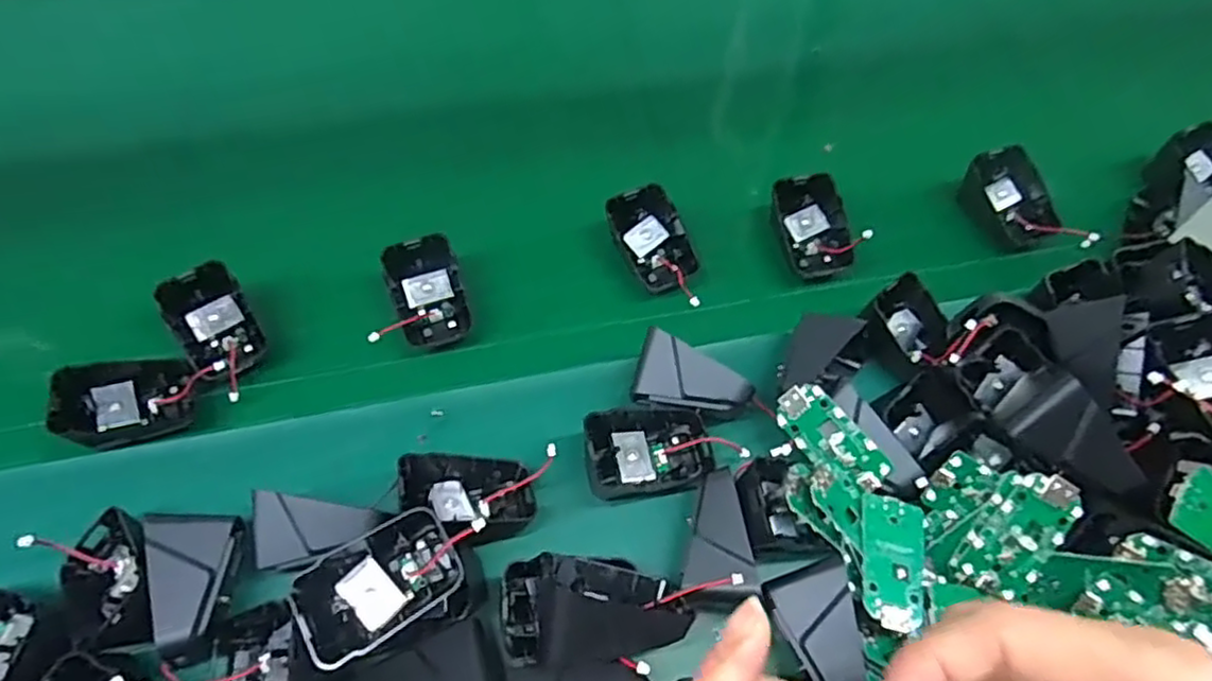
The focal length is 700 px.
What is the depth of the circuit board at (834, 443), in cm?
36.6
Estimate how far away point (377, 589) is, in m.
0.302
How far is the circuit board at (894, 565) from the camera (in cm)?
33.7
